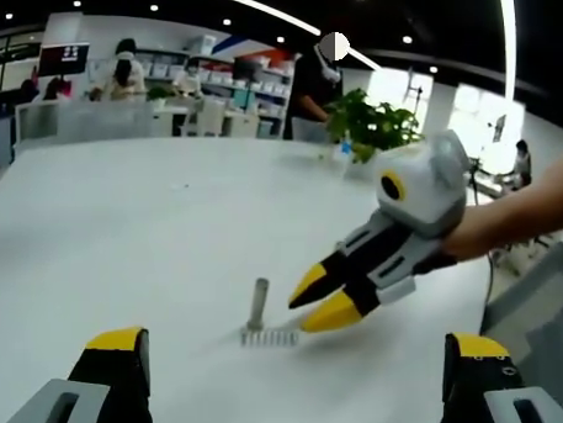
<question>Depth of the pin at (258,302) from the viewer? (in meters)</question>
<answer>0.219m</answer>
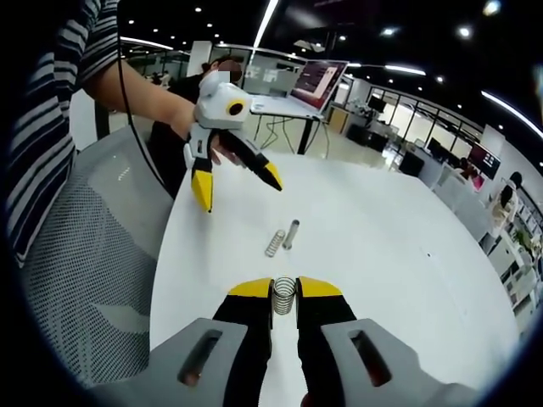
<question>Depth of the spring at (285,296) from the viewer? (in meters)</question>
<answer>0.109m</answer>
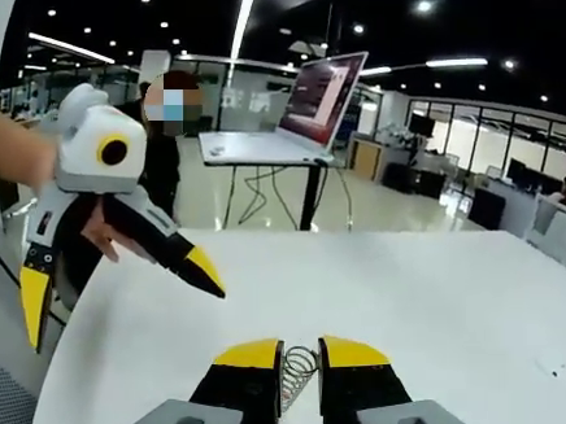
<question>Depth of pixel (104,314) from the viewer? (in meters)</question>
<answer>0.256m</answer>
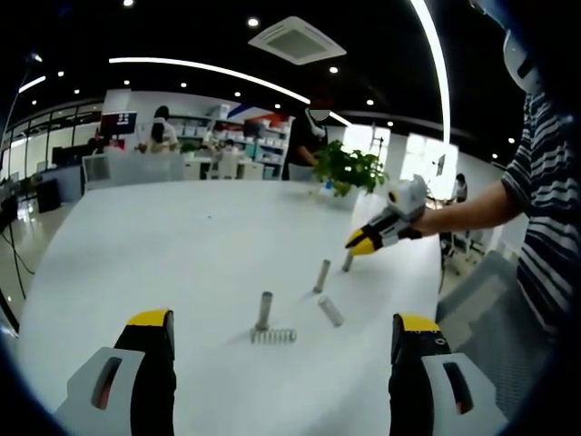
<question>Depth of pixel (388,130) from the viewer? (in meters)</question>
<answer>4.276m</answer>
